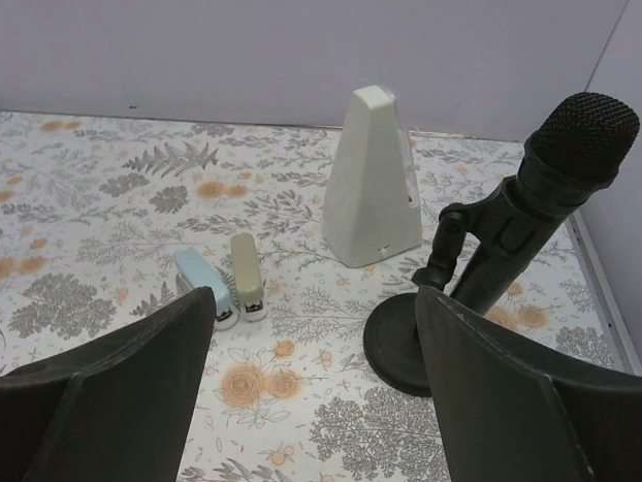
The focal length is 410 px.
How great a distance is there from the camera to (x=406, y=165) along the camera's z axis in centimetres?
42.7

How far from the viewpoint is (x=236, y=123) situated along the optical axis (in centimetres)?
73.8

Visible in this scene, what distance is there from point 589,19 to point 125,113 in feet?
2.591

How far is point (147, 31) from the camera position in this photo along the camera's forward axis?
668 mm

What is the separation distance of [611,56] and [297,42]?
456 millimetres

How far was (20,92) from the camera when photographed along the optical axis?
78.5 cm

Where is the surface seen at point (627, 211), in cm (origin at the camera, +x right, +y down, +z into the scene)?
(37.4, -3.6, 49.2)

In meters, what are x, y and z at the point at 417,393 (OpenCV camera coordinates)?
(0.092, 0.146, 0.386)

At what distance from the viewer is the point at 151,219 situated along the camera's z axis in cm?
56.4

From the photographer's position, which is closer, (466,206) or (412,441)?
(466,206)

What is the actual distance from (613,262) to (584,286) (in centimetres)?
6.9

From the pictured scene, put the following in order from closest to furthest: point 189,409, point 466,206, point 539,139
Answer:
point 189,409, point 539,139, point 466,206

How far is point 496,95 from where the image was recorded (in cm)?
65.6

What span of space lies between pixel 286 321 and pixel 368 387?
4.50 inches

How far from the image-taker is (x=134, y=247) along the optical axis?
0.529 m

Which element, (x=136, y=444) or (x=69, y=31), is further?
(x=69, y=31)

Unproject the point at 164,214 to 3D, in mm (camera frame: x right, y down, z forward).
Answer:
(-222, -38, 572)

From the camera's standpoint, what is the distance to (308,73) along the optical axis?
678 mm

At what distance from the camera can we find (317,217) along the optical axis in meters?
0.561

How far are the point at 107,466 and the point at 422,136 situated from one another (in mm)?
688

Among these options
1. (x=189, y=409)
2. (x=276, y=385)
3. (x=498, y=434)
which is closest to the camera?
(x=498, y=434)

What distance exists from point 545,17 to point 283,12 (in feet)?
1.240
